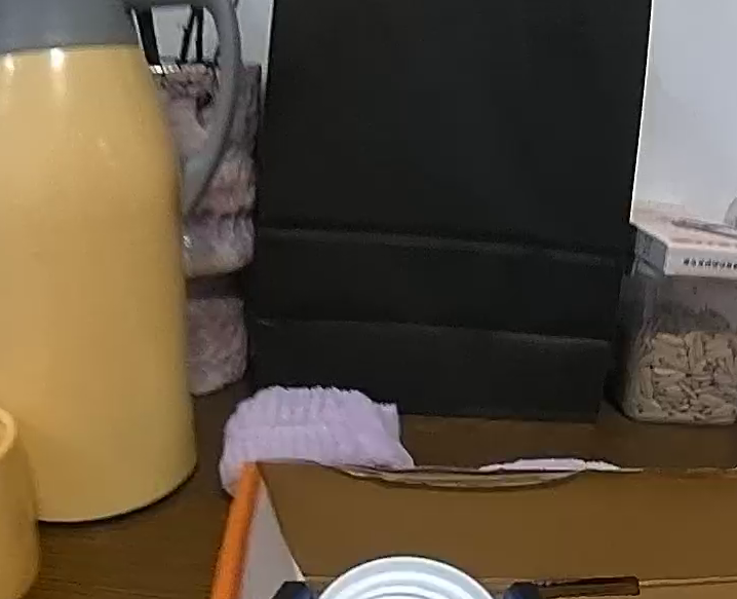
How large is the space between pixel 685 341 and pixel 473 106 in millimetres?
225

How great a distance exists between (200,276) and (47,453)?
0.631 ft

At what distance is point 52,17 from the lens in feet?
1.120

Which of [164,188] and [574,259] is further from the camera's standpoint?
[574,259]

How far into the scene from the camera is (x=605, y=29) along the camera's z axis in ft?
1.528

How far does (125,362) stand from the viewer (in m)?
0.384

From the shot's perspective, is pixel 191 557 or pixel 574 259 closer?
pixel 191 557

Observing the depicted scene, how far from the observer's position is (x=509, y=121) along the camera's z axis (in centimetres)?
49.2

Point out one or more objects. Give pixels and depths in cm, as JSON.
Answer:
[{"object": "open cardboard box", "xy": [573, 523], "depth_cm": 34.5}, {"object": "yellow jug", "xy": [65, 256], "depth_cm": 35.2}, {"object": "black paper bag", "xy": [450, 194], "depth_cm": 50.9}]

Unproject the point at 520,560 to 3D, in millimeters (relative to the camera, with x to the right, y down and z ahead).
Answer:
(74, 126, 351)

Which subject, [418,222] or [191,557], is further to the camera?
[418,222]

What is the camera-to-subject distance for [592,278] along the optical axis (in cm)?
51.3

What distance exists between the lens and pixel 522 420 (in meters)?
0.541

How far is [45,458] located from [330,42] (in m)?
0.312

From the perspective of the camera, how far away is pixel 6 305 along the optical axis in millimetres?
351

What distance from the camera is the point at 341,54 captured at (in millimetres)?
490

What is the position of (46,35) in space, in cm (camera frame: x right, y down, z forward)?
(-15.9, -13.6, 34.2)

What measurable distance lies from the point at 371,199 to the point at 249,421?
0.181 meters
